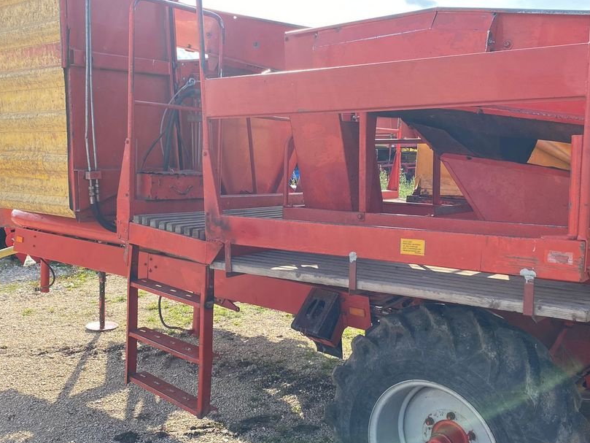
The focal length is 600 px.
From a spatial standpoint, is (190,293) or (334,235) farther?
(190,293)

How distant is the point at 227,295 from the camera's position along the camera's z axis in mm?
3556

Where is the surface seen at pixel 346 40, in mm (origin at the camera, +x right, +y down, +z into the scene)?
(260, -911, 3043)

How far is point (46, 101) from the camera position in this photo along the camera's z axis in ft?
13.7

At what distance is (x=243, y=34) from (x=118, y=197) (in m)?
1.75

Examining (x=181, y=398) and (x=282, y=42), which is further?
(x=282, y=42)

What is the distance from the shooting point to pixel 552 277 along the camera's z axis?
6.76 ft

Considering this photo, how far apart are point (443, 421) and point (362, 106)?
1383 millimetres

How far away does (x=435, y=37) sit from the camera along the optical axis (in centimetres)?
267

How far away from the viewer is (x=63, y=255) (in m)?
4.62

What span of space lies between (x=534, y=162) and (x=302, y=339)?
2.74 m

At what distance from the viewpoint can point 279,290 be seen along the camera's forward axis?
3.35m

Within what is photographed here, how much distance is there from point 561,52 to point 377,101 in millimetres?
724

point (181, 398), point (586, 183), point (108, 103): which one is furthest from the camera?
point (108, 103)

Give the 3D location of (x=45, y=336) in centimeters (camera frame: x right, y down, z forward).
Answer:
(-250, 115, 604)

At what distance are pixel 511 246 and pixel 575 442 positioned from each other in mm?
755

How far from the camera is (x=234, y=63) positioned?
4709mm

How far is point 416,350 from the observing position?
94.2 inches

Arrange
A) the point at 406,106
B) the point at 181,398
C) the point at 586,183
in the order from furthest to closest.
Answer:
the point at 181,398, the point at 406,106, the point at 586,183

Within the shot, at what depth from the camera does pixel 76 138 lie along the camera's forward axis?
4.05 metres

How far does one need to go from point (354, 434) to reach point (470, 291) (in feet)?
2.88

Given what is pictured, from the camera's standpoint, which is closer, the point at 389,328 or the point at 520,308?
the point at 520,308

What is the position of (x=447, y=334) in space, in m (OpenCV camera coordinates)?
(0.60, 0.45, 2.33)
